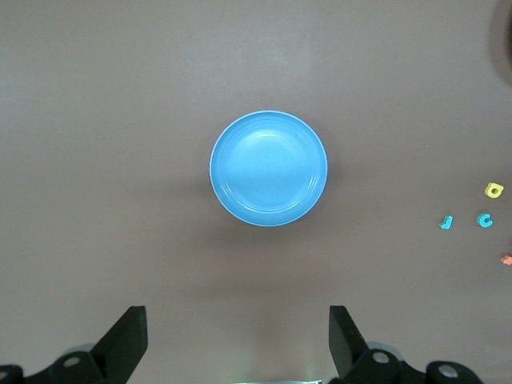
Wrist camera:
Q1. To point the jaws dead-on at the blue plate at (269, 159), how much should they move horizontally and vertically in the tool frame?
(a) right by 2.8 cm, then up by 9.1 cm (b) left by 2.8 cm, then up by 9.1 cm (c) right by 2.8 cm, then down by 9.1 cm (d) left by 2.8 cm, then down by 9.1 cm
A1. (a) right by 2.8 cm, then up by 9.1 cm

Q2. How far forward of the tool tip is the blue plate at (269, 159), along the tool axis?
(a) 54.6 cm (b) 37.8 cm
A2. (b) 37.8 cm

